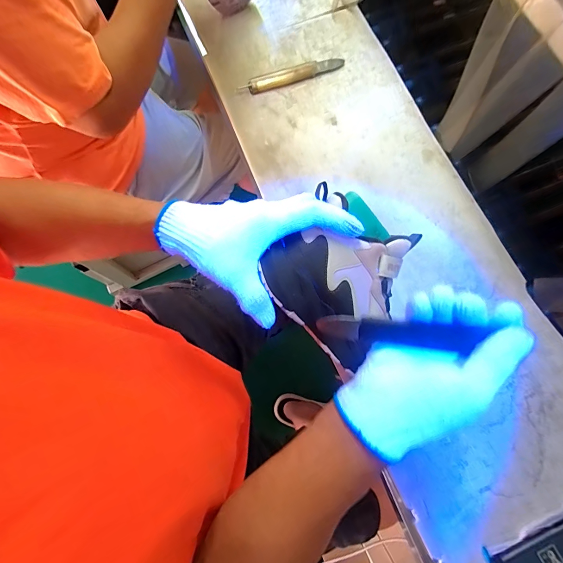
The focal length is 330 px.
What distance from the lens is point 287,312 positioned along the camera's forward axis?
325mm

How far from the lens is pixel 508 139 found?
44.6 centimetres

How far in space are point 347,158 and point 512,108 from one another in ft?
0.712

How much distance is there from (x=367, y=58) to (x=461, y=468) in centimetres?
64.9

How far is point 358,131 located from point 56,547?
1.903 ft

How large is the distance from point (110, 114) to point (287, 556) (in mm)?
543

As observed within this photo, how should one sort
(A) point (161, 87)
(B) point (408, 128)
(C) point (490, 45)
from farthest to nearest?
(A) point (161, 87)
(B) point (408, 128)
(C) point (490, 45)

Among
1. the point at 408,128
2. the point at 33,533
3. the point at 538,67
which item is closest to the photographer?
the point at 33,533

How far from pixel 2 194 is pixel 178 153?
0.455 metres

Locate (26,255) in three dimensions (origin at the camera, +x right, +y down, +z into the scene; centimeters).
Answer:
(-27.3, -2.8, 35.1)

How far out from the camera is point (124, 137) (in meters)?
0.635

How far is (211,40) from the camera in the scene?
59.2 cm

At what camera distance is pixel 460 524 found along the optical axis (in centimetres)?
39.6

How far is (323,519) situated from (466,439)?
248 mm

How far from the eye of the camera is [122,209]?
32.1 cm

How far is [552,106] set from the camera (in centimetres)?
36.5

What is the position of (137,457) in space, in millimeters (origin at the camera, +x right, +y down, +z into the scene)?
(-117, 142, 265)

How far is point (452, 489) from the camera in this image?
407mm

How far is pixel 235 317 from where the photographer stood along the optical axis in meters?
0.586

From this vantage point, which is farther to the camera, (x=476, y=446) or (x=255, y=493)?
(x=476, y=446)

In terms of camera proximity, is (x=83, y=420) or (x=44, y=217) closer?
(x=83, y=420)

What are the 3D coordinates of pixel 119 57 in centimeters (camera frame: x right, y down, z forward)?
(-21.2, -29.3, 42.8)

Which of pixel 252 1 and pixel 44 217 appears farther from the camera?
pixel 252 1
